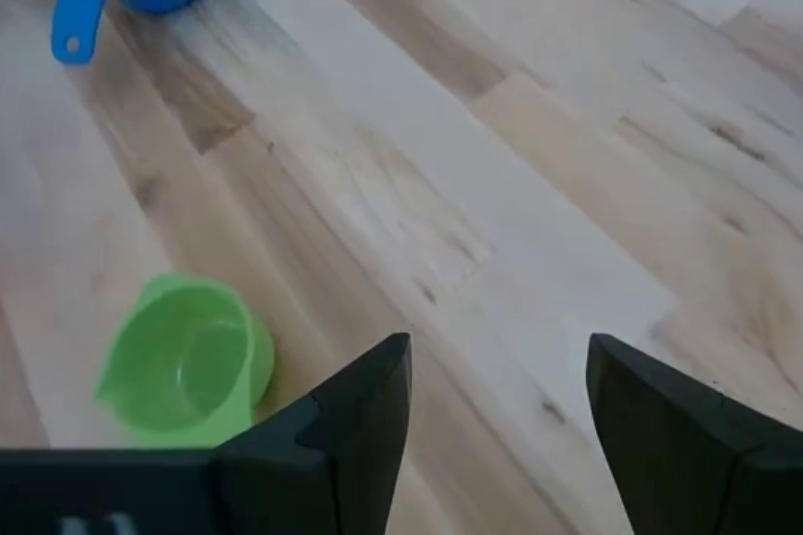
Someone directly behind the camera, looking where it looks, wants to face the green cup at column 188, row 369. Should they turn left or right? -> Left
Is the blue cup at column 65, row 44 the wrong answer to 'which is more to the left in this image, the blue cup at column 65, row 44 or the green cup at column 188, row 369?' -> No
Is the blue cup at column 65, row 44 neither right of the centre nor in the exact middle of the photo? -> Yes
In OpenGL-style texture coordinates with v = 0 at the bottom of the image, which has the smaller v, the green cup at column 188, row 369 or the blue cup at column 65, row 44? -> The green cup
